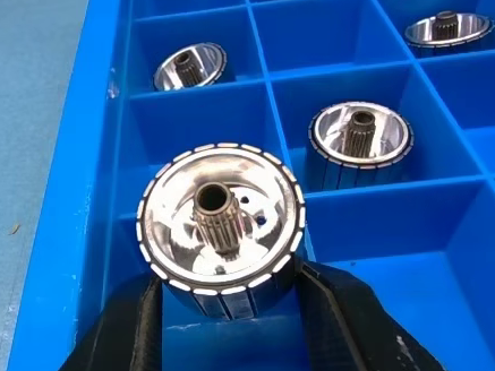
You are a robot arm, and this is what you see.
(1) Not the length, the width: how wide is the roller near (221, 229)? Round it. Tell me briefly.
Solution: Around 4 cm across.
